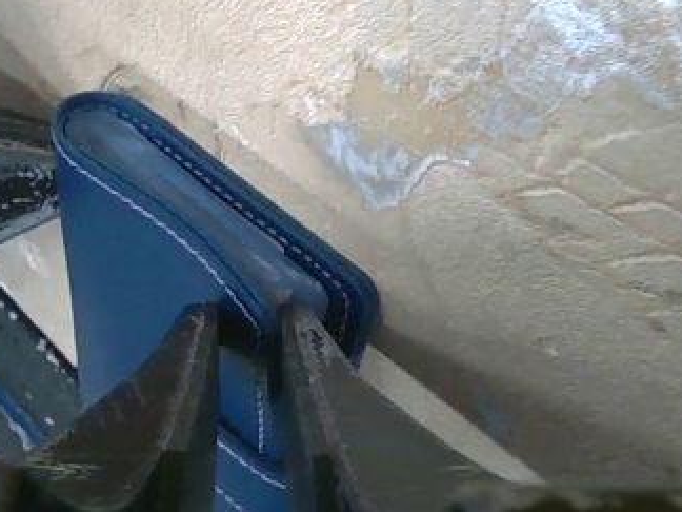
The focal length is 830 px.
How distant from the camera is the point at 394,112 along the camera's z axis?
0.123 metres

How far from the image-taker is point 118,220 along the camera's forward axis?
6.24 inches

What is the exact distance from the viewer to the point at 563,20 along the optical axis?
9.9cm

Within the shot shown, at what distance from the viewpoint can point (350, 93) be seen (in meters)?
0.128

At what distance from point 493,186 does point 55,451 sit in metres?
0.068

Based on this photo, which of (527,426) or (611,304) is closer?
(611,304)

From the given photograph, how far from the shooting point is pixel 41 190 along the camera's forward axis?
7.22 inches

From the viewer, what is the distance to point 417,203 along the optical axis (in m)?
0.128

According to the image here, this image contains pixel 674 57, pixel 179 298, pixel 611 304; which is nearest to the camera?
pixel 674 57

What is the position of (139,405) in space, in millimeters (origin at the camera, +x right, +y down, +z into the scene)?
(-23, 17, 94)

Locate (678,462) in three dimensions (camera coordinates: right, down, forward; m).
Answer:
(0.045, 0.028, 0.117)

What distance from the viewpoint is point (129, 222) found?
0.156m

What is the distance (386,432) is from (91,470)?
0.031m

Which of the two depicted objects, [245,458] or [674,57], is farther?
[245,458]

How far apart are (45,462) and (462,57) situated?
0.237 ft

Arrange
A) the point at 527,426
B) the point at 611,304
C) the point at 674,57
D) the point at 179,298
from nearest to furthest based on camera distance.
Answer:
the point at 674,57 < the point at 611,304 < the point at 527,426 < the point at 179,298

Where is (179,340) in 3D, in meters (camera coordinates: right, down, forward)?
(-0.024, 0.012, 0.120)

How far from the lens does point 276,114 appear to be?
142 millimetres

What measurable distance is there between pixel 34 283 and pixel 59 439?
0.187 meters

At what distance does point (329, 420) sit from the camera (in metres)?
0.092

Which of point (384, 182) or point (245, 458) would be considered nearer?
point (384, 182)

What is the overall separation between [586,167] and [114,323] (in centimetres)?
11.2

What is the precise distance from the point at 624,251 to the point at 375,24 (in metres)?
0.046
